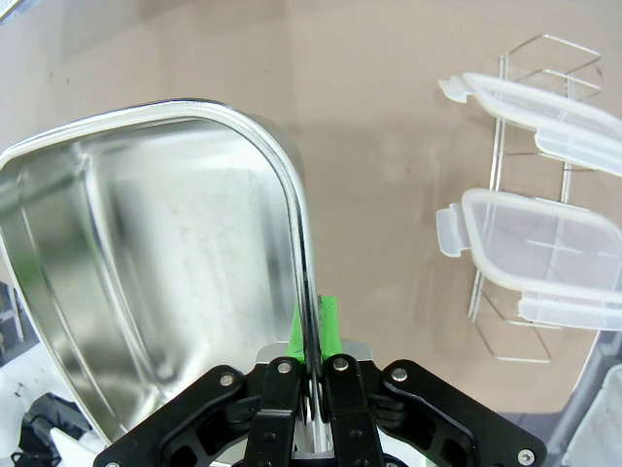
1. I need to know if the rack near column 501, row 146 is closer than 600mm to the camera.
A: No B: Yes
B
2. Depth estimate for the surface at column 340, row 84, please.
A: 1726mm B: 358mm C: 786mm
B
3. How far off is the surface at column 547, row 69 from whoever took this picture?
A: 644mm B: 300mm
B
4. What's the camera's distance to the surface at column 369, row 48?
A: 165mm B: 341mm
B
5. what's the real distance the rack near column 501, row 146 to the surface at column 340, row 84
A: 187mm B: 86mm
A
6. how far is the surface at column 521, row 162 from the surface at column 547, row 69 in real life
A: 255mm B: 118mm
B
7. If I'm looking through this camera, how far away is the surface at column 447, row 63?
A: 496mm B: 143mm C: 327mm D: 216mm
C
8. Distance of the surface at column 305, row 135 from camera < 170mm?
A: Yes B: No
B
